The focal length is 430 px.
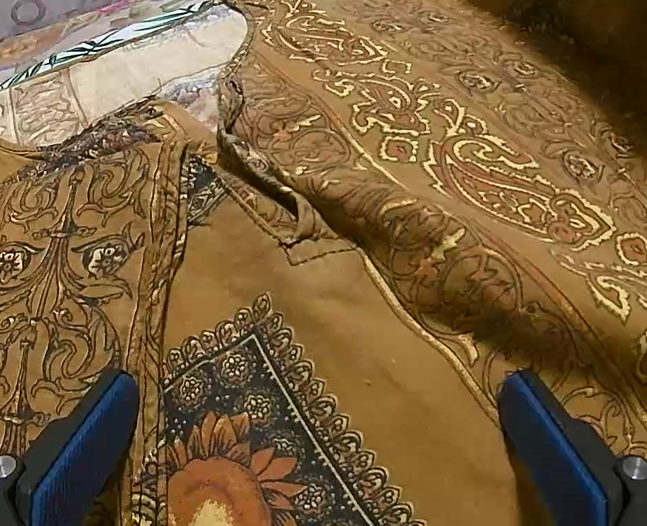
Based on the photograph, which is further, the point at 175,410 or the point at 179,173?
the point at 179,173

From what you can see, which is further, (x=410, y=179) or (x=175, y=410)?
(x=410, y=179)

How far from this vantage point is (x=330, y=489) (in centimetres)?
10.2

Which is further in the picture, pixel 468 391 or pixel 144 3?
pixel 144 3

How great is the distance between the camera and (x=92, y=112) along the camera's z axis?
199 mm

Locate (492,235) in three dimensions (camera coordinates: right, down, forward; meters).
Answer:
(0.055, -0.009, 0.134)

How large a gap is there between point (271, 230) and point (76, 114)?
14.7 centimetres

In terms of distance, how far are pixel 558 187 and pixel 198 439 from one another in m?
0.16

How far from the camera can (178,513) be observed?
3.77 inches

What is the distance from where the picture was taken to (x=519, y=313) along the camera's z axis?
0.12m

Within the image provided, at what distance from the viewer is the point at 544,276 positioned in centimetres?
12.4

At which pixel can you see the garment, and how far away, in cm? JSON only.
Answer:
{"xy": [328, 276], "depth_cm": 13.7}

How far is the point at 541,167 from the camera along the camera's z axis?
16.8cm

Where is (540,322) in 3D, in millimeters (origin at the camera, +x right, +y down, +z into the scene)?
(66, 18, 119)

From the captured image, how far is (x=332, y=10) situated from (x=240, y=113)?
0.13 metres

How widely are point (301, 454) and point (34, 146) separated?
0.20 m

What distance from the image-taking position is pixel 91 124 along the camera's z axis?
0.632 ft

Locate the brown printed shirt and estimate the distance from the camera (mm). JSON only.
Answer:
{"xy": [328, 312], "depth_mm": 130}

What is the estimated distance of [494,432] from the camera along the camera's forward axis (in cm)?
11.1
